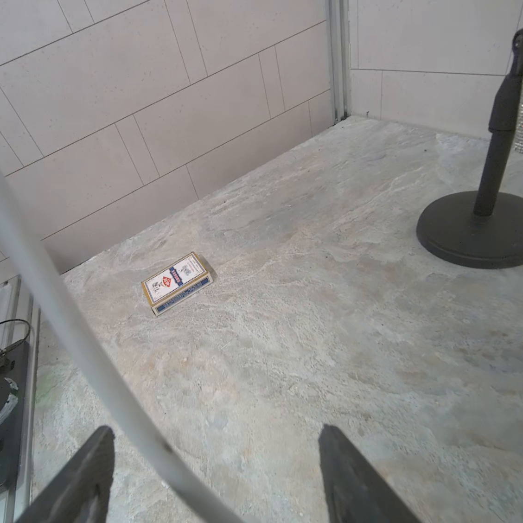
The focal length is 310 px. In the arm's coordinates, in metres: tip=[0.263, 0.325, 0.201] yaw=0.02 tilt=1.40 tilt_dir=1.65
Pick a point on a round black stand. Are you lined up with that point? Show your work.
Round black stand: at (484, 231)
Spot straight below the gripper: below the image
Gap right in the image: about 0.246 m
Gap up in the image: about 0.236 m
Image right, in the arm's axes = (cos(yaw), sin(yaw)) = (cos(0.02), sin(0.02)) = (1.000, 0.020)
Image up, in the arm's axes = (-sin(yaw), cos(yaw)) = (-0.020, 1.000)
Move = gap right * image right + gap up * image up = 0.246 * (1.000, 0.020) + 0.236 * (-0.020, 1.000) = (0.241, 0.241) m
Goal = tip + move = (0.263, 0.325) + (0.241, 0.241) = (0.504, 0.566) m
Length of the move = sqrt(0.241^2 + 0.241^2) = 0.341 m
Lined up (within 0.02 m)? 0.341 >= 0.02, so no
